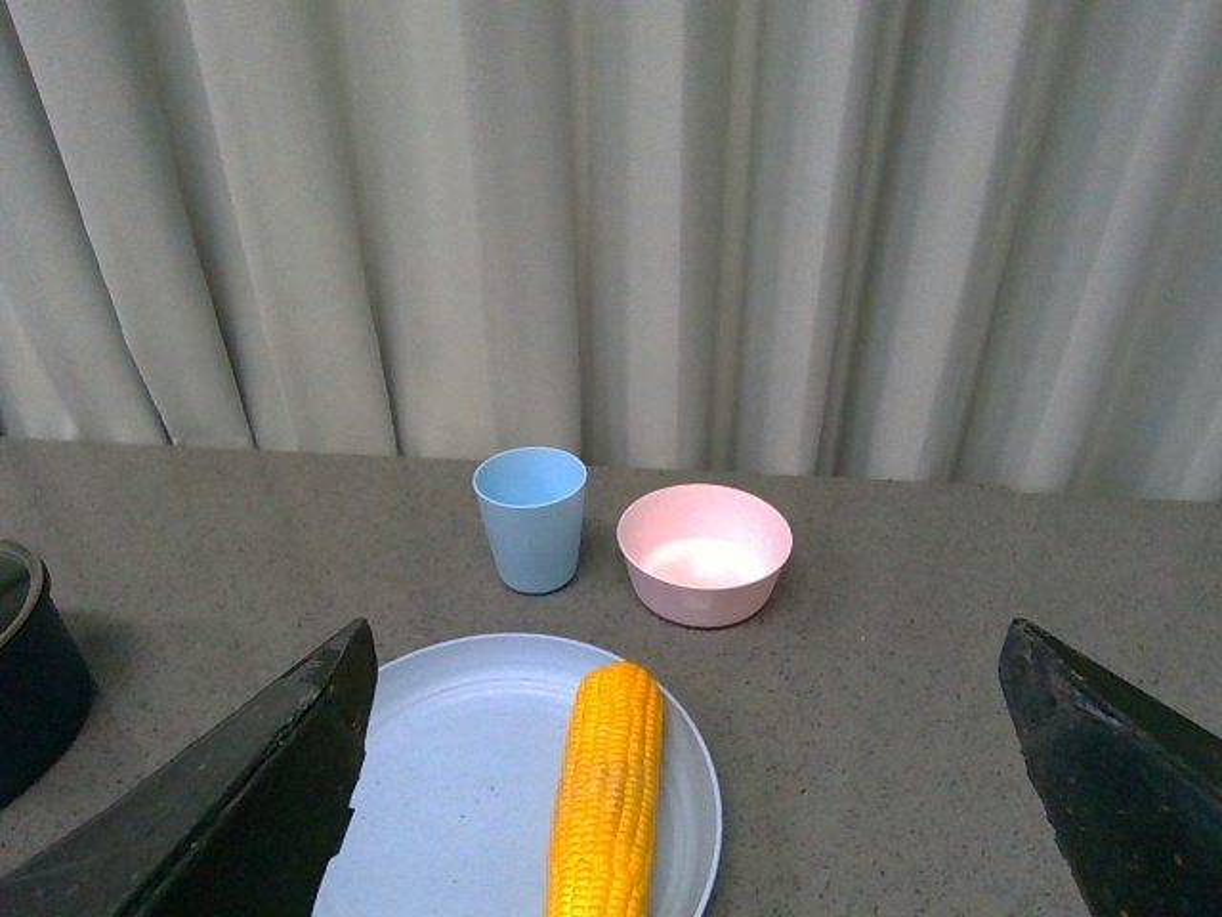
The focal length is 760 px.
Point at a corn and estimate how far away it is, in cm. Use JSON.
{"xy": [600, 864], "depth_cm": 31.5}
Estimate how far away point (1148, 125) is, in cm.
51.6
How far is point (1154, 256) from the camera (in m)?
0.568
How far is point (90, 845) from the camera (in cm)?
6.2
